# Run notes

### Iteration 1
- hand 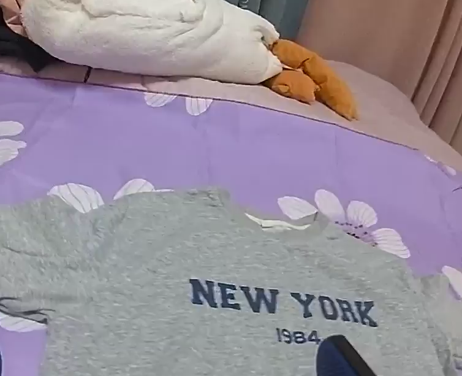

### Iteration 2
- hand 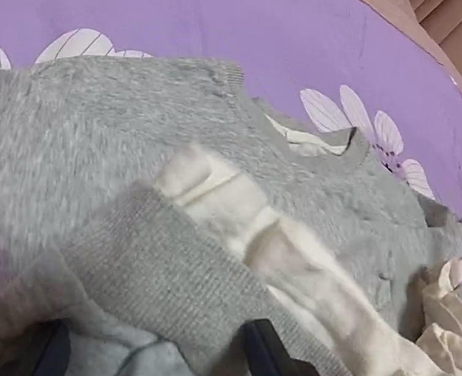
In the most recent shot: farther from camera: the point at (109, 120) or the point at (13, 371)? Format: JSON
{"estimate": "point at (109, 120)"}
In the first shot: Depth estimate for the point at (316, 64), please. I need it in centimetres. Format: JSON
{"estimate_cm": 86.6}
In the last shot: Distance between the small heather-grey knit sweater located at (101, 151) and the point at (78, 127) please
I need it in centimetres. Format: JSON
{"estimate_cm": 1.7}
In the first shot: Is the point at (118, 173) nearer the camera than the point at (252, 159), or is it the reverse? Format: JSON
{"estimate": "point at (118, 173)"}
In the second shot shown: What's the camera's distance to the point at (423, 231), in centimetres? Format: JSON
{"estimate_cm": 31.0}
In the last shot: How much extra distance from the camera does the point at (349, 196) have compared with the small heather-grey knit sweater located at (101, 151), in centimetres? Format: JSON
{"estimate_cm": 11.5}
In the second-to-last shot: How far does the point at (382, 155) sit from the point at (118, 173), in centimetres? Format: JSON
{"estimate_cm": 51.0}
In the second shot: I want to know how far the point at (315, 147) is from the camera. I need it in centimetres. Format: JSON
{"estimate_cm": 30.0}
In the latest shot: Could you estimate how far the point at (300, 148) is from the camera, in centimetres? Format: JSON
{"estimate_cm": 28.7}
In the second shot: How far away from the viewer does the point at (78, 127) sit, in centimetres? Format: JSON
{"estimate_cm": 17.3}
